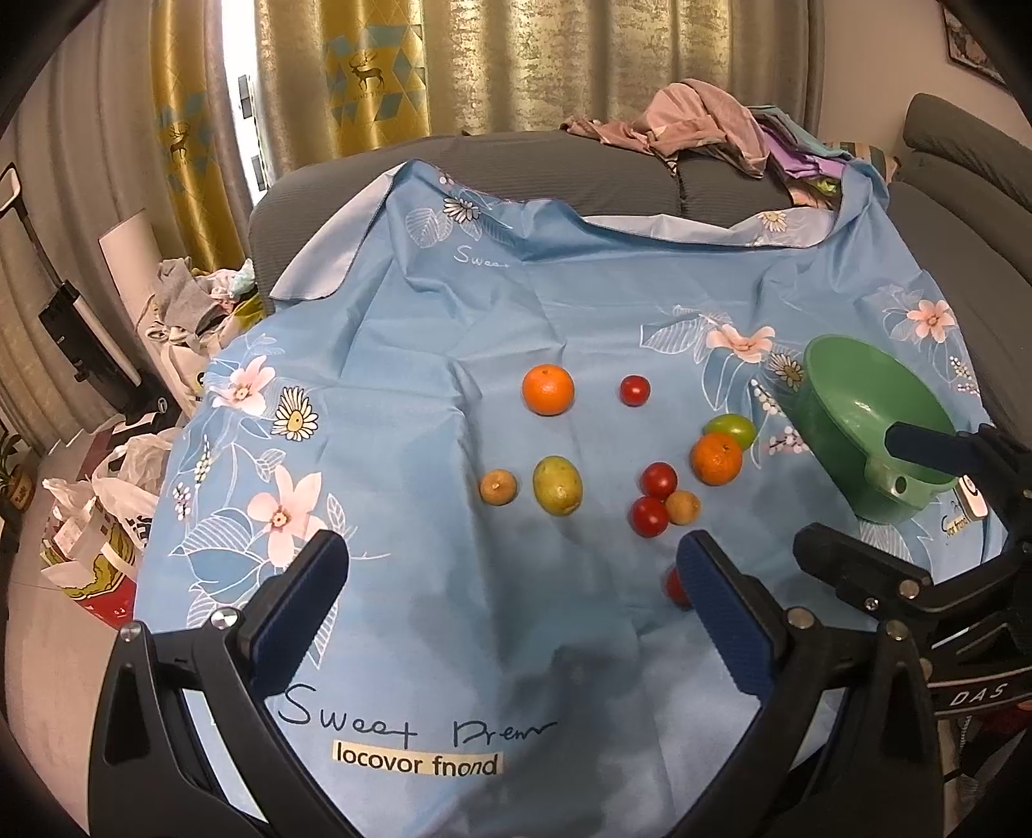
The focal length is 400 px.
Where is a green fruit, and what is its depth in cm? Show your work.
Pixel: (556, 478)
Opposite edges: (557, 456), (557, 516)
Size in the image = 516 − 456 = 60 px
Actual size ≈ 4.2 cm
Distance from the camera = focal length × actual size / size in the image = 400 × 4.2 / 60 = 28.0 cm
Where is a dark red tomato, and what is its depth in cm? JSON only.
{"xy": [636, 388], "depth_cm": 34.5}
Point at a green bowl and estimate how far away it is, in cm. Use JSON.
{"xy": [854, 391], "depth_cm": 32.2}
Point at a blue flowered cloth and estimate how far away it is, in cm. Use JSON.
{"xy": [503, 670], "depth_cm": 17.8}
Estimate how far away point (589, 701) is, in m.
0.166
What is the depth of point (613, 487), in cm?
29.6
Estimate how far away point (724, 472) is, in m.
0.270
